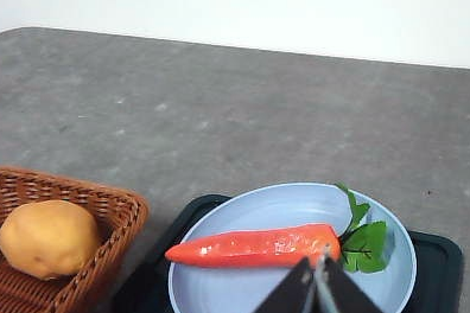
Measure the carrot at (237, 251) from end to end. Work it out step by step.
Actual size ≈ 13.7 cm
Endpoints: (167, 258), (338, 241)
Apparent size = √((338 - 167)² + (258 - 241)²) = 172 px
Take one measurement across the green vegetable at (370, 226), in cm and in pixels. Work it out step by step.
Actual size ≈ 3.3 cm
Endpoints: (347, 228), (386, 226)
Apparent size = √((386 - 347)² + (228 - 226)²) = 39 px
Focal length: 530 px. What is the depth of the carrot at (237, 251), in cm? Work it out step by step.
Distance = focal length · actual size / apparent size = 530 · 13.7 / 172 = 42.2 cm
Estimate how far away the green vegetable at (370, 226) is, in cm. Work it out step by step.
Distance = focal length · actual size / apparent size = 530 · 3.3 / 39 = 44.8 cm
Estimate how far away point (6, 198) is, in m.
0.497
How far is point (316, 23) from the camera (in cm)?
79.9
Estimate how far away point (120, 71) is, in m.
0.805
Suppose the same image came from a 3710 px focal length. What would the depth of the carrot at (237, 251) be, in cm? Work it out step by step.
Distance = focal length · actual size / apparent size = 3710 · 13.7 / 172 = 295.5 cm
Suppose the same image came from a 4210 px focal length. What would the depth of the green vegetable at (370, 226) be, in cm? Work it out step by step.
Distance = focal length · actual size / apparent size = 4210 · 3.3 / 39 = 356.2 cm
